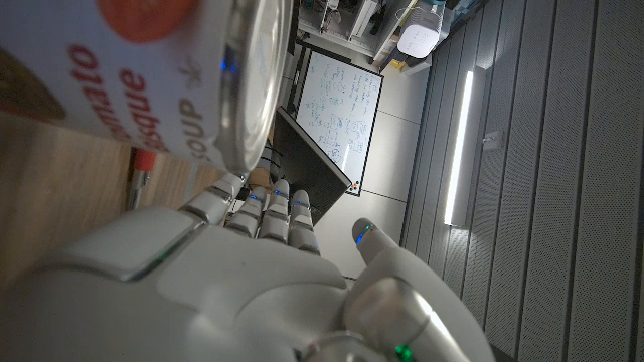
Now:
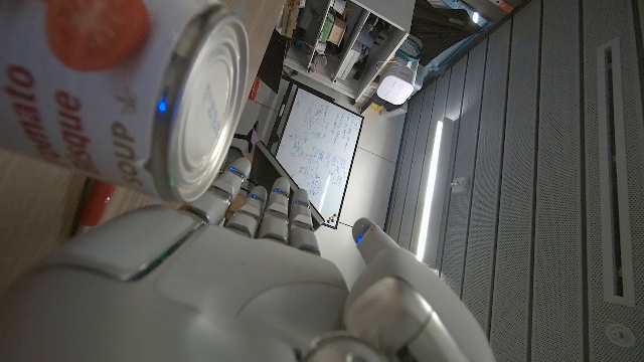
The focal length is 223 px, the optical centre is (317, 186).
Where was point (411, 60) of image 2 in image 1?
[436, 4]
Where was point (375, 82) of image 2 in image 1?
[395, 35]
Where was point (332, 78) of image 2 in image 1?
[347, 37]
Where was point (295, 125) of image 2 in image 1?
[311, 92]
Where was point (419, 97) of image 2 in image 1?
[444, 47]
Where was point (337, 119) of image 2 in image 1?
[355, 81]
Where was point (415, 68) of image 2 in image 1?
[440, 13]
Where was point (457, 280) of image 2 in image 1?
[489, 239]
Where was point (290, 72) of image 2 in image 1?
[302, 35]
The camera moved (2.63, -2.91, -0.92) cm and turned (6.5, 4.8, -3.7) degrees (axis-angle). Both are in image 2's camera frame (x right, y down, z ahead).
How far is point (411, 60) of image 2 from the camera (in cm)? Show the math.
Match in image 1: (436, 4)
Lens distortion: small, but non-square pixels can throw off triangulation
Estimated depth ≈ 206.0 cm
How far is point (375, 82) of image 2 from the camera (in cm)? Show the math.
Match in image 1: (395, 35)
Lens distortion: small, but non-square pixels can throw off triangulation
Estimated depth ≈ 233.2 cm
